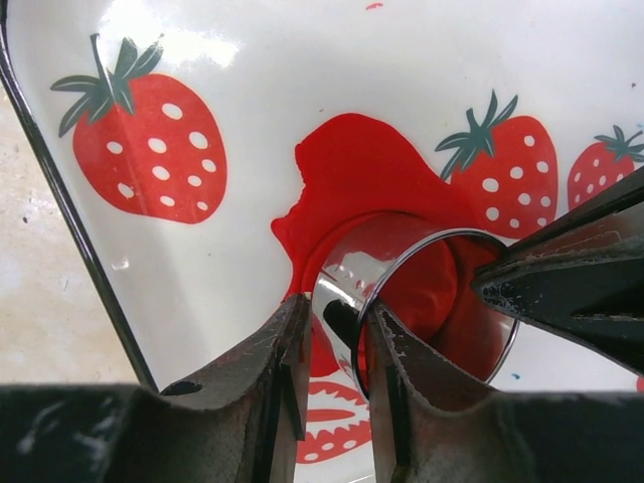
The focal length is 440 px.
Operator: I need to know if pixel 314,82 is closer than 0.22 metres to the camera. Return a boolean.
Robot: True
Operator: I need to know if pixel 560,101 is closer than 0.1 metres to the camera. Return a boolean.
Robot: False
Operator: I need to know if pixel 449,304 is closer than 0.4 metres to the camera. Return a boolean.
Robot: True
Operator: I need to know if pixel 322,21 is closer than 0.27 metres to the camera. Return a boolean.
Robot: True
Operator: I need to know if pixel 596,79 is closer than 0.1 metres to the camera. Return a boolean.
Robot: False
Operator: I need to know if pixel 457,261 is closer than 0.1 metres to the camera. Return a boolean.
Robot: False
